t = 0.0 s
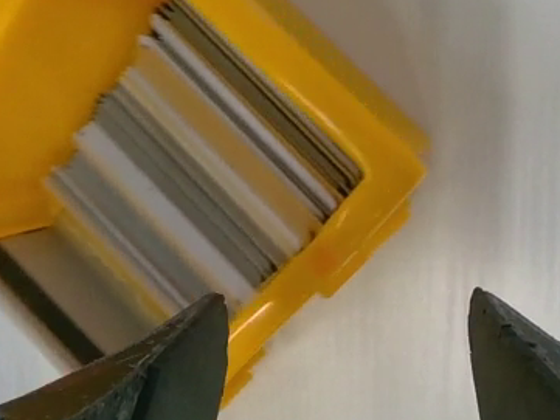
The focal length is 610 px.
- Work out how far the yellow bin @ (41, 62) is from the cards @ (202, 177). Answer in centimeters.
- approx 6.0 centimeters
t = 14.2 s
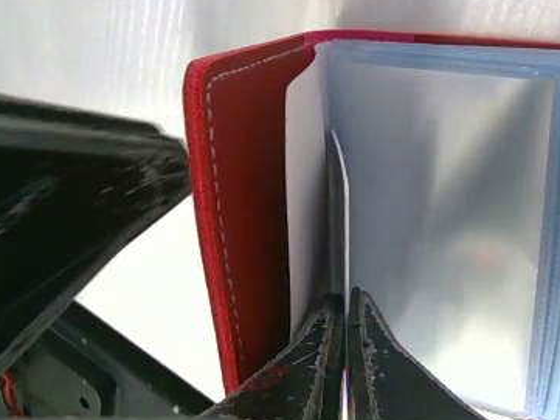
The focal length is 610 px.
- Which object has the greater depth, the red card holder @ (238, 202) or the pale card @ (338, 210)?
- the pale card
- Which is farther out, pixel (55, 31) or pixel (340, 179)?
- pixel (55, 31)
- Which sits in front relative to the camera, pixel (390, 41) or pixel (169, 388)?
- Pixel (390, 41) is nearer.
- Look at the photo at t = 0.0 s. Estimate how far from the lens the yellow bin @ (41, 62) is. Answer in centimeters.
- I'd say 19.9 centimeters.
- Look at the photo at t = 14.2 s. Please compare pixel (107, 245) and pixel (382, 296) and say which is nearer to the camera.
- Pixel (107, 245) sits closer.
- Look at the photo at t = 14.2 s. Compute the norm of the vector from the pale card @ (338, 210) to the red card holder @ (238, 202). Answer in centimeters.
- Around 5.6 centimeters.
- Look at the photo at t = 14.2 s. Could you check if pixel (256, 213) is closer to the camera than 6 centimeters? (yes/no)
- No
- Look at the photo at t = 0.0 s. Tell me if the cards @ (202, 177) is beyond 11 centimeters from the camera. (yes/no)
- Yes
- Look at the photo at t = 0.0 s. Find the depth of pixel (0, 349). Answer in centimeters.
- I'd estimate 32.0 centimeters.
